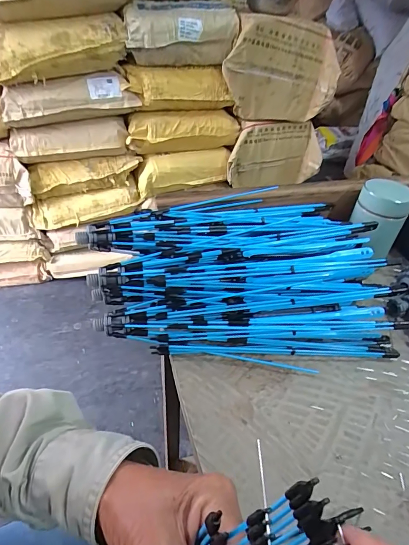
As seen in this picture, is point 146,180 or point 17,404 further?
point 146,180

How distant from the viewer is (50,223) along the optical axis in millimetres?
1333

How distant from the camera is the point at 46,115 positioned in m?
1.106

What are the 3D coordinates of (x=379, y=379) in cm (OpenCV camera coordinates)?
(18.1, 11.1, 36.1)

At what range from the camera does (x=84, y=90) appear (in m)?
1.110

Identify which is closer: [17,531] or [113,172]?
[17,531]

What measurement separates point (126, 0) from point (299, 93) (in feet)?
2.106

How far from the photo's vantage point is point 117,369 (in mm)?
1220

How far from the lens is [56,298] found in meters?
1.419

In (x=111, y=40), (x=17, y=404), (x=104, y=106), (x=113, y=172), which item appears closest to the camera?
(x=17, y=404)

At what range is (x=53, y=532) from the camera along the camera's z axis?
395 millimetres

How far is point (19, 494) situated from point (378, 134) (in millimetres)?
2239

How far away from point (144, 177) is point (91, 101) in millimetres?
316

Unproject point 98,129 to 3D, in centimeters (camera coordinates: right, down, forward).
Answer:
(-36.5, -49.2, 119.7)

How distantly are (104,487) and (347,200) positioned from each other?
0.436m

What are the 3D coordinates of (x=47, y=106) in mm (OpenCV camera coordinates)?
(-490, -519, 1088)

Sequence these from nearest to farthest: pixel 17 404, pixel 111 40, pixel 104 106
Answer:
pixel 17 404 → pixel 111 40 → pixel 104 106

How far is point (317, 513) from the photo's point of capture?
0.522 feet

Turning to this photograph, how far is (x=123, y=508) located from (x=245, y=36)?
4.210 ft

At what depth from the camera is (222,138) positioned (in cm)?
133.9

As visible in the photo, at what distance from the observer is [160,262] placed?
35.8 centimetres

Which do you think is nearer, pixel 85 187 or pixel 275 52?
pixel 275 52

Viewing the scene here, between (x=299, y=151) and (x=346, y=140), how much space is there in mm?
1122
